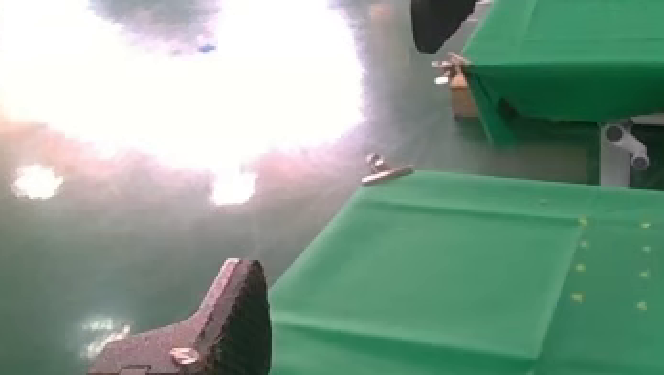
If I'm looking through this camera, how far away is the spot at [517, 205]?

1.079m

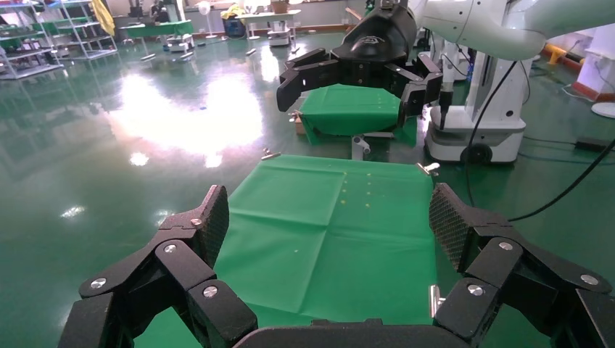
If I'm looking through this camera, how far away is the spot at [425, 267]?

0.727m

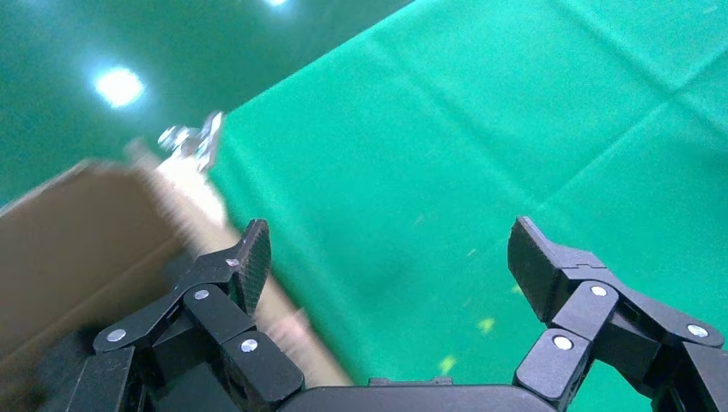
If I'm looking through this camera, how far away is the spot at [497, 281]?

0.423m

